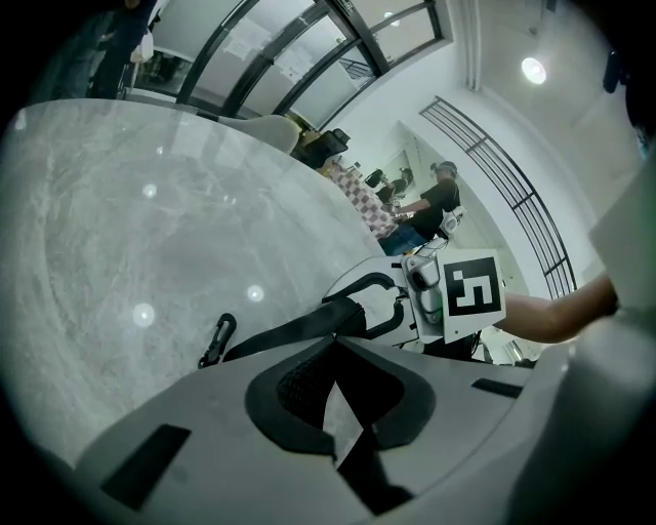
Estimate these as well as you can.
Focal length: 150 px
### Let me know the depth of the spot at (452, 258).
0.128 metres

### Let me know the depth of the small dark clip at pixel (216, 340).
0.106 metres

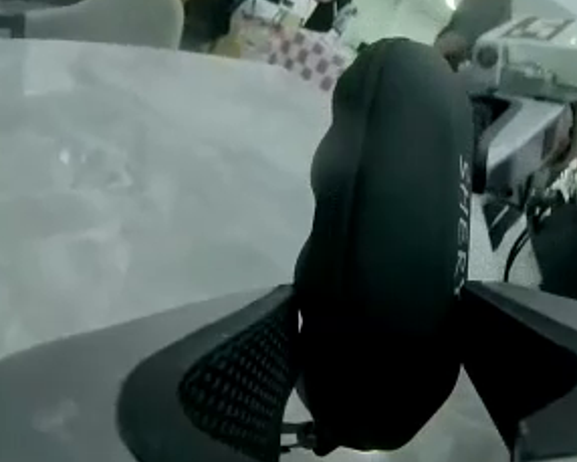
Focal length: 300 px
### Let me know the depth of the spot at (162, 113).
0.356 metres

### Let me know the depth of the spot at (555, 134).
0.129 metres

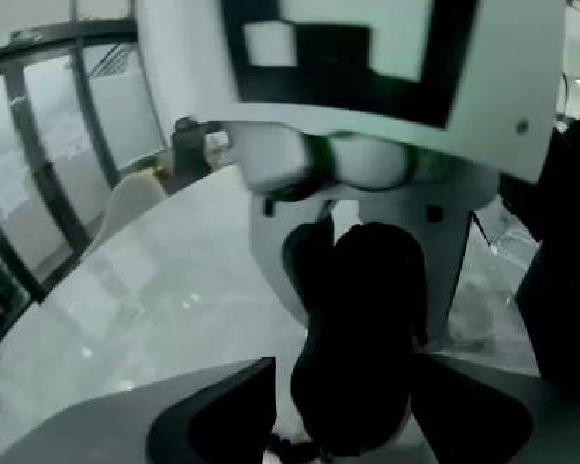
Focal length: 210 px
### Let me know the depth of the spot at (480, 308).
0.126 metres

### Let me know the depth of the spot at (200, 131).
2.304 metres

